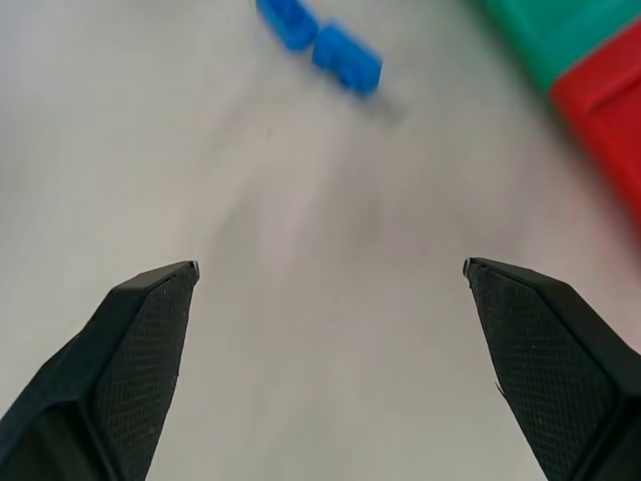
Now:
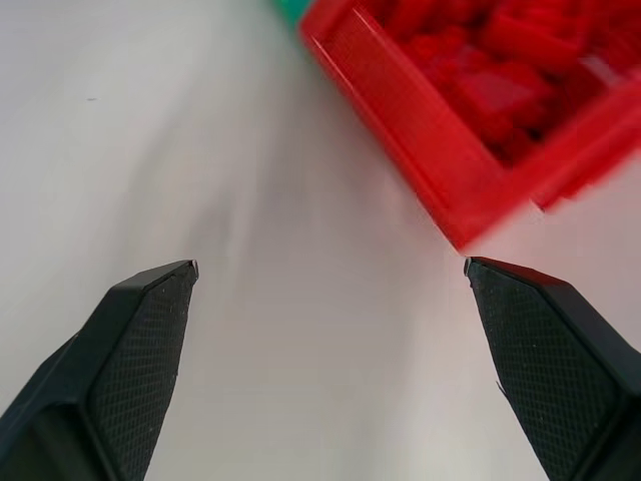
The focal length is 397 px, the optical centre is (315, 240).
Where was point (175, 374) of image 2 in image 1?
on the gripper
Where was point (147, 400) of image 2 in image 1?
on the gripper
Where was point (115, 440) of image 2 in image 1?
on the gripper
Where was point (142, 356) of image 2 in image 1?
on the gripper
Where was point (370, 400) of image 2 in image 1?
out of view
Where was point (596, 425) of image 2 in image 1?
on the gripper
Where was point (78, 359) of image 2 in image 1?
on the gripper
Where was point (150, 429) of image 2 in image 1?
on the gripper
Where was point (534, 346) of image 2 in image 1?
on the gripper
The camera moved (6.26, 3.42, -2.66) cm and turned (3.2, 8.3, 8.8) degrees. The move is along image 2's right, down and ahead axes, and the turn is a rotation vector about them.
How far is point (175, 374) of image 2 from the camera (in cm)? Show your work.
Same point in image 1: it moves with the camera, so can't triangulate
Estimated depth ~ 8.7 cm
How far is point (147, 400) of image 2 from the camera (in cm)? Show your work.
Same point in image 1: it moves with the camera, so can't triangulate
Estimated depth ~ 7.2 cm
